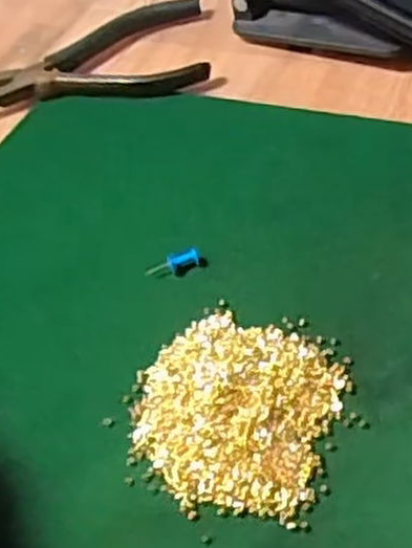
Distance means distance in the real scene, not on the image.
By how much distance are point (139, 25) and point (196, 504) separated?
0.959 feet

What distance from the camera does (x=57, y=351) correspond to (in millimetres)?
326

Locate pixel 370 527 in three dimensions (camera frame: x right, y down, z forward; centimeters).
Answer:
(5.2, 8.0, 25.8)

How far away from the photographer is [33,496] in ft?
0.948

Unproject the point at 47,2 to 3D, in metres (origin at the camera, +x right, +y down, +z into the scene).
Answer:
(-0.101, -0.174, 0.512)

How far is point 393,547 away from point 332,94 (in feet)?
0.756

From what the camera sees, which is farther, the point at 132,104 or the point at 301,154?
the point at 132,104

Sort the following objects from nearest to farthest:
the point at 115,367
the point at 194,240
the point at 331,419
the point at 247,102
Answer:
the point at 331,419 → the point at 115,367 → the point at 194,240 → the point at 247,102

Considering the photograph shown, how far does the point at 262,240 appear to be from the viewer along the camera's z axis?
348 millimetres

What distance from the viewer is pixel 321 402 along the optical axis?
0.284 meters

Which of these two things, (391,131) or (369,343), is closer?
(369,343)

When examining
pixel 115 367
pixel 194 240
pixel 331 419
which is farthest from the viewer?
pixel 194 240

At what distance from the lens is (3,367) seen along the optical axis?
32.7 centimetres

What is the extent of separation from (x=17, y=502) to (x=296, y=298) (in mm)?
124

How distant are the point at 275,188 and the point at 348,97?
0.234 feet

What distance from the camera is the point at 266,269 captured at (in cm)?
33.4

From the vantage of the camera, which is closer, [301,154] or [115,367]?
[115,367]

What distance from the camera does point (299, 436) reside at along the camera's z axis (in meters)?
0.278

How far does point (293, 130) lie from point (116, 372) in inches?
6.02

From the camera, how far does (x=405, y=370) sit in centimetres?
29.1

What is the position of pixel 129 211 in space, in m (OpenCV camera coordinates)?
(-0.035, -0.029, 0.372)

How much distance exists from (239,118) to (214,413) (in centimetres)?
17.7

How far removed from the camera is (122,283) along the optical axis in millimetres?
343
